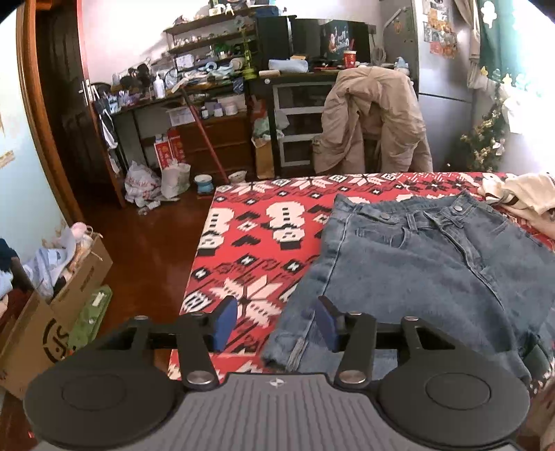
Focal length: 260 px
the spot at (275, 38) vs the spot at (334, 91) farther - the spot at (275, 38)
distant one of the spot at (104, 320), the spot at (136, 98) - the spot at (136, 98)
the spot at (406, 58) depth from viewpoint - 49.4 inches
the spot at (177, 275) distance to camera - 44.1 inches
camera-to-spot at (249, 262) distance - 14.6 inches
